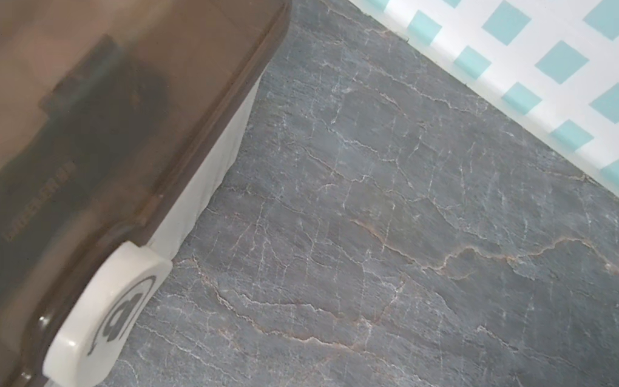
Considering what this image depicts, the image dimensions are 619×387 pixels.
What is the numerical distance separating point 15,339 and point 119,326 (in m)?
0.035

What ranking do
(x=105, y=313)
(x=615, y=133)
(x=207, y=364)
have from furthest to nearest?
(x=615, y=133), (x=207, y=364), (x=105, y=313)

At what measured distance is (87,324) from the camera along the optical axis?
107 millimetres

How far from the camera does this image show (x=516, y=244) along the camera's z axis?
372 mm

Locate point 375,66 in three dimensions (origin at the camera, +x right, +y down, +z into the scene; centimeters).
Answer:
(5.9, -11.0, 41.0)

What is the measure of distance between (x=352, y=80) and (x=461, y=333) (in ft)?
0.734

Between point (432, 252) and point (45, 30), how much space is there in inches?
12.33

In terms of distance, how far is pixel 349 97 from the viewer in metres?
0.387

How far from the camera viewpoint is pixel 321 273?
0.308m

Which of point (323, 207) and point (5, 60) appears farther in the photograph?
point (323, 207)

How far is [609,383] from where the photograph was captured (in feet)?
1.128

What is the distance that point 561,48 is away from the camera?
1.373ft

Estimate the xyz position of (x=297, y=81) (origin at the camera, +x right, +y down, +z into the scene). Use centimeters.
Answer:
(-1.3, -9.2, 37.7)

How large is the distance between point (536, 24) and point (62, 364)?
45.1cm

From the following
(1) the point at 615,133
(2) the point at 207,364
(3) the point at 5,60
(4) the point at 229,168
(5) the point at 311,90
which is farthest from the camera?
(1) the point at 615,133

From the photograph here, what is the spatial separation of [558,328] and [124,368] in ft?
1.095

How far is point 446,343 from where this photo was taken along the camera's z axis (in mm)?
315

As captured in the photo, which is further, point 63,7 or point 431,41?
point 431,41

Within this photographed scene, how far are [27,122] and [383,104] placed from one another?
34.5cm

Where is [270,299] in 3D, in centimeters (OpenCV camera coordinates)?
(-2.9, 7.2, 28.7)

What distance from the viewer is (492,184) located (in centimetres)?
39.2

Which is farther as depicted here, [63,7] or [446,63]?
[446,63]

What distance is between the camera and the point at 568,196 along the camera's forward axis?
0.412 meters
